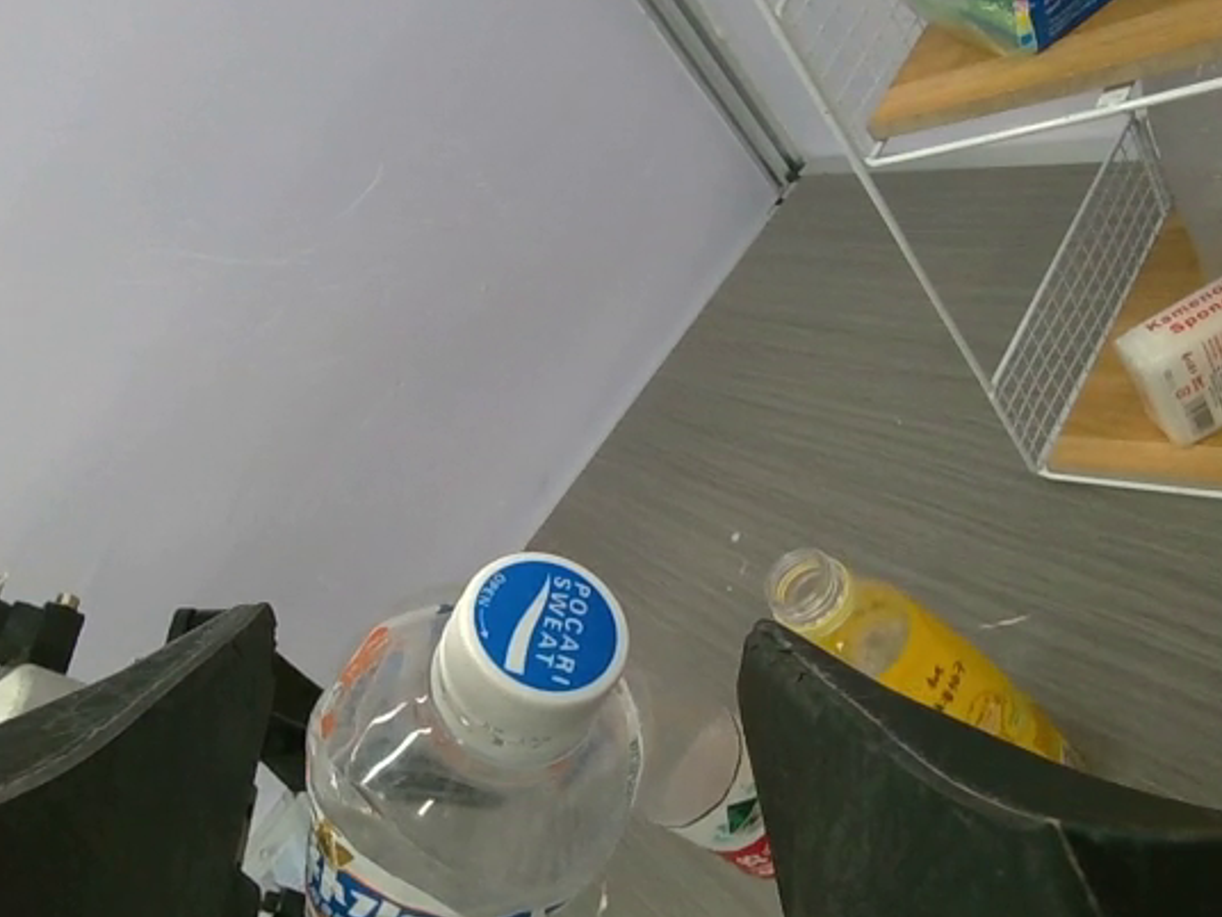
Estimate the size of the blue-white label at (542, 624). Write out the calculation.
True span ≈ 2.4 cm
Endpoints: (480, 593), (612, 660)
Span in pixels = sqrt((612 - 480)^2 + (660 - 593)^2) = 148 px
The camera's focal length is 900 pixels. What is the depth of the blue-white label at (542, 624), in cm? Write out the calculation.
Distance = focal length * true span / span in pixels = 900 * 2.4 / 148 = 14.6 cm
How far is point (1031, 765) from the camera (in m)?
0.09
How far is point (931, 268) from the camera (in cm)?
66.1
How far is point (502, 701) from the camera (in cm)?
14.4
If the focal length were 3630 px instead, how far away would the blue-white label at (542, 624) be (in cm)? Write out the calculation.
Distance = focal length * true span / span in pixels = 3630 * 2.4 / 148 = 58.9 cm
